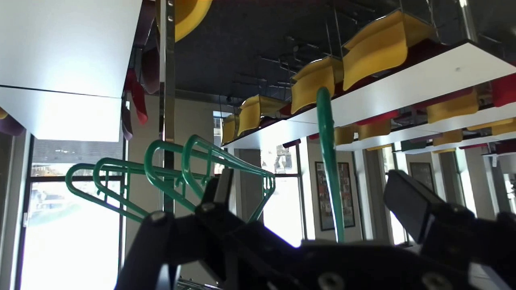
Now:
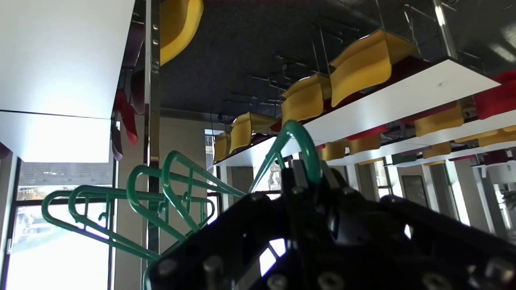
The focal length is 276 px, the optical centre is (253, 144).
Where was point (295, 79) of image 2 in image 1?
[306, 62]
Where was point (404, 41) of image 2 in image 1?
[423, 23]
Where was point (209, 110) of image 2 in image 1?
[217, 91]
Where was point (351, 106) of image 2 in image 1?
[362, 90]
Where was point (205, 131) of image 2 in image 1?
[214, 113]
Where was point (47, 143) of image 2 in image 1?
[59, 121]
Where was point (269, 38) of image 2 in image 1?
[282, 18]
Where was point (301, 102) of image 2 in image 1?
[311, 85]
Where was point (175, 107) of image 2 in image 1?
[184, 88]
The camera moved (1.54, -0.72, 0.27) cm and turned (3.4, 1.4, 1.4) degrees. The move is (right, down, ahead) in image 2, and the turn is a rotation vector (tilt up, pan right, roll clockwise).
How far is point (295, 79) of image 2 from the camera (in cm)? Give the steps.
Same point in image 1: (306, 62)
Lens distortion: small
Without the rotation = (306, 62) rotated by (-3.4, -1.4, -1.4) degrees = (296, 79)
Shift in x = 296 - 295 = 1 px, too small to triangulate
Depth by eye ≈ 308.5 cm
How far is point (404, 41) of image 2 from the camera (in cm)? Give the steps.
Same point in image 1: (423, 23)
Lens distortion: small
Without the rotation = (423, 23) rotated by (-3.4, -1.4, -1.4) degrees = (407, 40)
Shift in x = 407 - 404 = 3 px, too small to triangulate
Depth by eye ≈ 178.5 cm
